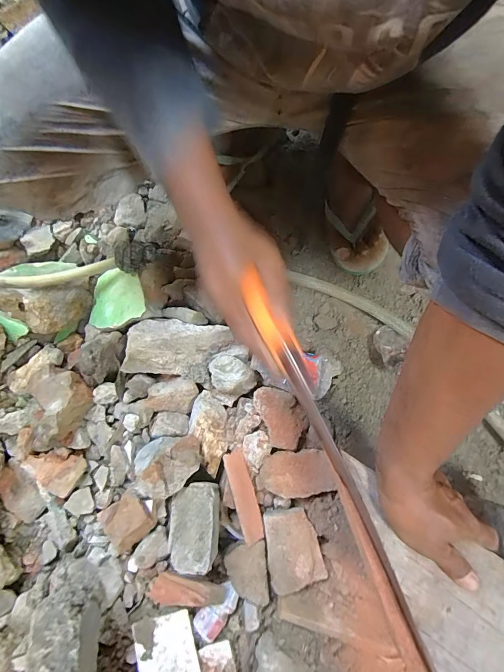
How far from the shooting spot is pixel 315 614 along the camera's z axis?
1.735 feet

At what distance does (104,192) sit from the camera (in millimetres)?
474

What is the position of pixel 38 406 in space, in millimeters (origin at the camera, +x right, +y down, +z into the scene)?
(-367, 120, 602)

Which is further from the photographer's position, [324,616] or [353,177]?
[353,177]

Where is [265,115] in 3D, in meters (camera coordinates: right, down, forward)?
(0.018, -0.289, 0.452)

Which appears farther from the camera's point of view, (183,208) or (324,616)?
(324,616)

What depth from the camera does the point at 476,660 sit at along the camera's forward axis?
36.3 cm

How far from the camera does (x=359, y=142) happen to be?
1.314 feet

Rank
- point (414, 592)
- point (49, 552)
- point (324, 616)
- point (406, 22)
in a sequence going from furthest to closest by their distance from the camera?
1. point (49, 552)
2. point (324, 616)
3. point (414, 592)
4. point (406, 22)

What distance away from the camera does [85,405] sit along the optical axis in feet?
2.03

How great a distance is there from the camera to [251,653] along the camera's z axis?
532mm

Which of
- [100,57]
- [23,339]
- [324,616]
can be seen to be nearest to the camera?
[100,57]

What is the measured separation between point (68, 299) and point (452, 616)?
700 mm

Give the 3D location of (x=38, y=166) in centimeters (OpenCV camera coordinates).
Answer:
(-23.9, -19.0, 38.0)

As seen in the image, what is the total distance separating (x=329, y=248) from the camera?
690 mm

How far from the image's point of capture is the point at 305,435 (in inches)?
23.56

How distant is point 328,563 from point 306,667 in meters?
0.13

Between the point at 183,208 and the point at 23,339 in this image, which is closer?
the point at 183,208

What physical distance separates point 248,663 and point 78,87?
2.538ft

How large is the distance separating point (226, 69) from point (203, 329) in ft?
1.25

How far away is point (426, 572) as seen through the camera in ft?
1.22

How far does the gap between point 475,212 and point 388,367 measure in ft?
1.28

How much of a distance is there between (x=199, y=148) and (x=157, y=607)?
0.63 metres
